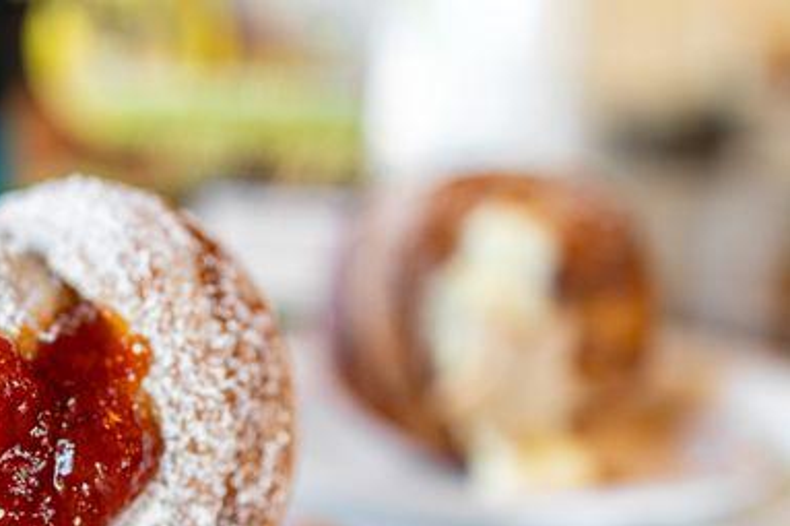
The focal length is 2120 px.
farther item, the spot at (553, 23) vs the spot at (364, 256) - the spot at (553, 23)
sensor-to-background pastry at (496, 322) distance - 56 cm
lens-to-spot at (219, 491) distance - 39 cm
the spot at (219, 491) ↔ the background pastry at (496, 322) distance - 19 cm
